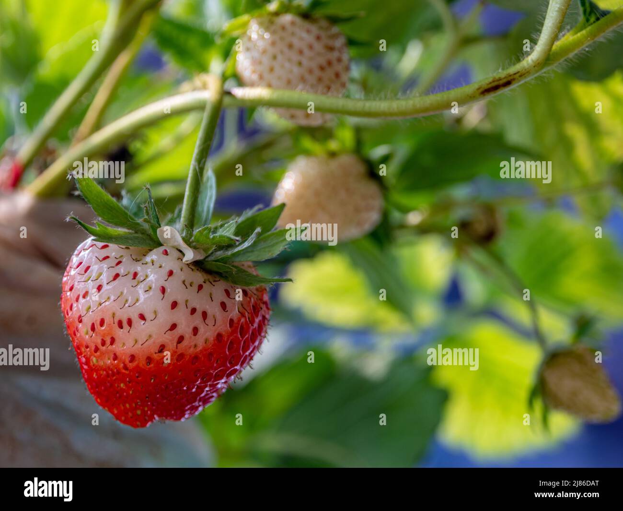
### Before I go further, how long is the strawberry stem located at (201, 155)? No need to be exact. Tell me briefly.
Roughly 1 inch at its longest.

### To grasp the unripe white strawberry located at (294, 59), what opening width is needed? No need to be exact. Tell me briefly.
1 inch wide.

### Quick one: is the ripe strawberry located at (165, 307) under 0.7 inches wide? Yes or no?
no

### At what distance from the camera does the ripe strawberry located at (165, 307) appear? No need to be exact. Tell me briefly.
7 inches from the camera.

